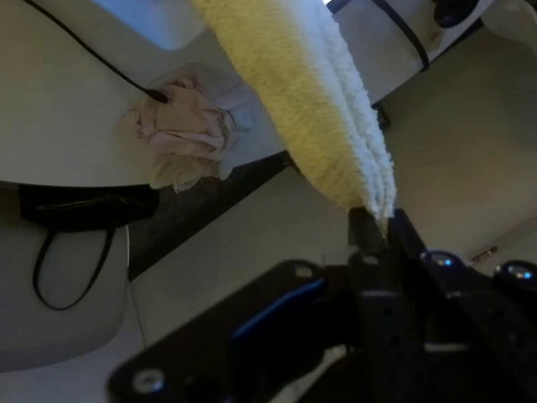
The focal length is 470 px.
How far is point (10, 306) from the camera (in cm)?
99.1
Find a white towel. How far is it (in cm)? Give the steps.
Location: (291, 82)
Edge pixels: (255, 90), (339, 30)
Size in pixels = √((339 - 255)² + (90 - 30)²) = 103 px
Real size ≈ 3.3 cm
Distance from the camera = focal length × real size / size in pixels = 470 × 3.3 / 103 = 15.1 cm
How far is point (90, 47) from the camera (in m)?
0.719
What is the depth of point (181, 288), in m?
2.358
